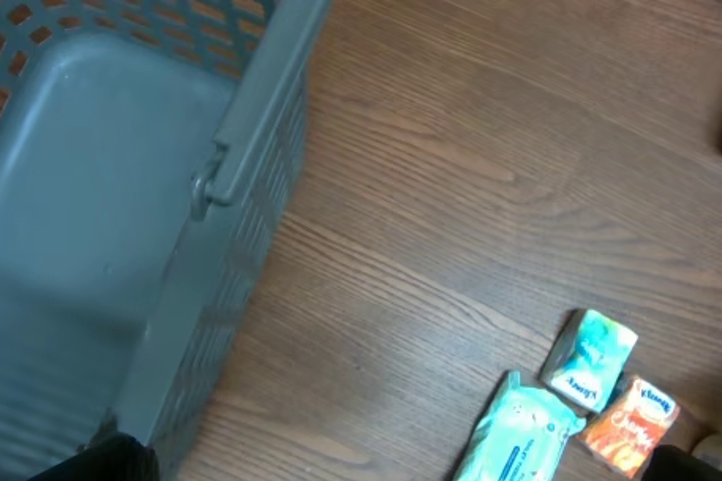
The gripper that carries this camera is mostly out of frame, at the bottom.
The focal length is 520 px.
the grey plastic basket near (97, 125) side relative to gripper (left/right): left
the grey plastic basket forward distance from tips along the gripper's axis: 0.367 metres
